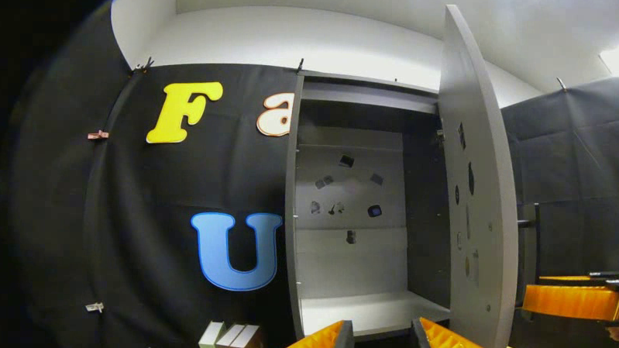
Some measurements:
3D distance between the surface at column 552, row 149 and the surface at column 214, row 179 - 104.6 cm
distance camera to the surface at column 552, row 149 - 51.9 cm
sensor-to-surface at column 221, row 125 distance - 67.2 cm
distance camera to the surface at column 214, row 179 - 63.2 cm
